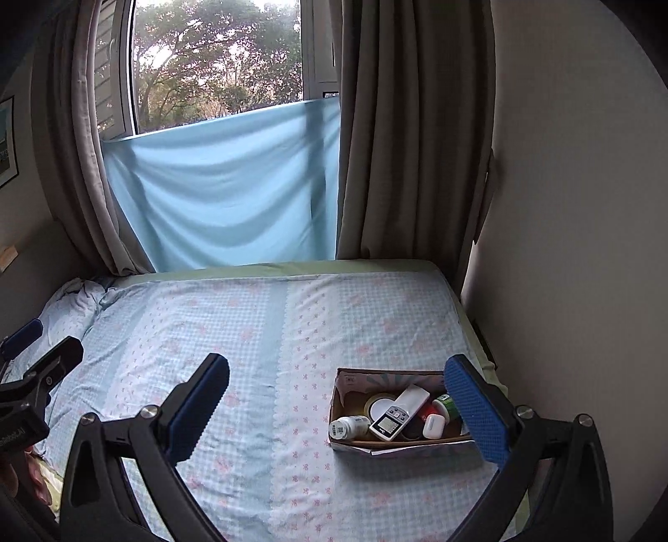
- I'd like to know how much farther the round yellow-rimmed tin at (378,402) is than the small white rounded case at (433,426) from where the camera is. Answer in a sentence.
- In this image, the round yellow-rimmed tin at (378,402) is behind the small white rounded case at (433,426) by roughly 3.1 in.
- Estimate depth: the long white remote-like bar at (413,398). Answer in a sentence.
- Measured from the camera, the long white remote-like bar at (413,398) is 20.4 in away.
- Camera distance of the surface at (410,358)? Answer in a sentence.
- The distance between the camera and the surface at (410,358) comes out to 26.2 in.
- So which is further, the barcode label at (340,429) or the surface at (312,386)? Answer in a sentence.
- Of the barcode label at (340,429) and the surface at (312,386), the one farther from the camera is the surface at (312,386).
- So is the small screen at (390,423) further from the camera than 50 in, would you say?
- No
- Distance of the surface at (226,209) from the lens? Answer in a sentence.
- The surface at (226,209) appears at a camera distance of 42.8 in.
